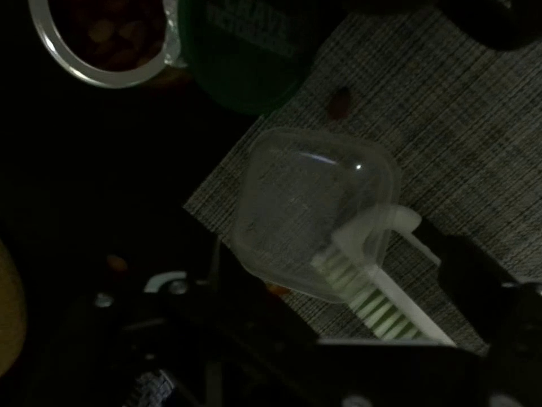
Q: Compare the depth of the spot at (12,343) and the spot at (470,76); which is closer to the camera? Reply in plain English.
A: Pretty sure it's the spot at (470,76).
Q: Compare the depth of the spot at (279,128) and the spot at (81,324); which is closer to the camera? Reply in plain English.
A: Pretty sure it's the spot at (81,324).
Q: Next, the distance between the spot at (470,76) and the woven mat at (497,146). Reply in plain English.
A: Approximately 41 mm.
